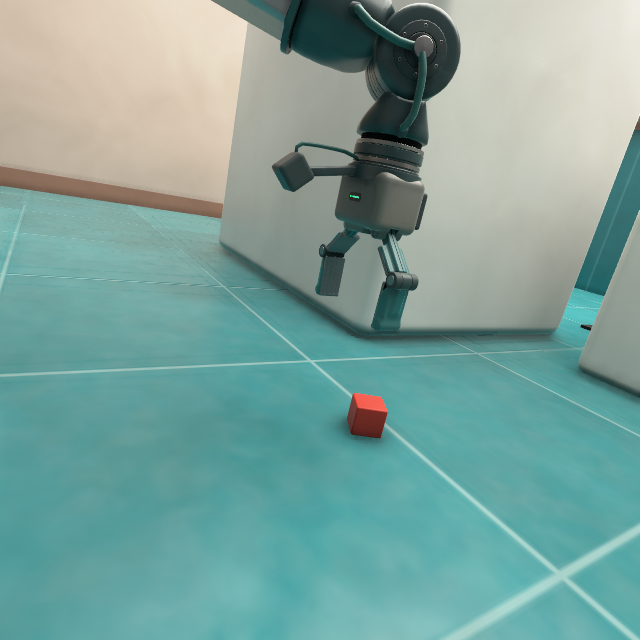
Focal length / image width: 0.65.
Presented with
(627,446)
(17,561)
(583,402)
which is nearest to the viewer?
(17,561)

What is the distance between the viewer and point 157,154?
2099 mm

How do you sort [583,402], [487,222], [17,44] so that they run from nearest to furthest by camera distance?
[583,402], [487,222], [17,44]

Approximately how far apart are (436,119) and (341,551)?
66.1 centimetres

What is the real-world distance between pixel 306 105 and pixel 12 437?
868 mm

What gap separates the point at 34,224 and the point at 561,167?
1356 mm

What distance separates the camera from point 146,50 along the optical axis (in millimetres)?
1931

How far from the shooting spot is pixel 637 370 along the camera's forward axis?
2.574ft

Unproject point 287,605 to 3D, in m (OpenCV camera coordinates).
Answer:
(-0.020, 0.176, 0.262)

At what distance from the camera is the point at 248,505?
0.336 meters

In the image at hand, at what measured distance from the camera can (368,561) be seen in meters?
0.307

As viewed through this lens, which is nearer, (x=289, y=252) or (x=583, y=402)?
(x=583, y=402)

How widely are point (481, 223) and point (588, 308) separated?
1.331 m

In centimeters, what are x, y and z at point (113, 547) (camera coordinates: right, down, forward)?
(-13.4, 14.8, 27.6)

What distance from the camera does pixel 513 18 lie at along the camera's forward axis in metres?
0.713

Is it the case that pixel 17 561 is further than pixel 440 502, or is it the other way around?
pixel 440 502

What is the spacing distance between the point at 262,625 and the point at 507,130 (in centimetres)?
85.6

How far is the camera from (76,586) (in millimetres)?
247

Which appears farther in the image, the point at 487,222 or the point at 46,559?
the point at 487,222

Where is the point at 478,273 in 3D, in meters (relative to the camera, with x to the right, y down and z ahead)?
(0.335, -0.098, 0.897)

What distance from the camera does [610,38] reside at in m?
0.854

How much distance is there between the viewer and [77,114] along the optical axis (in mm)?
1884

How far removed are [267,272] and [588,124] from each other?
801 millimetres
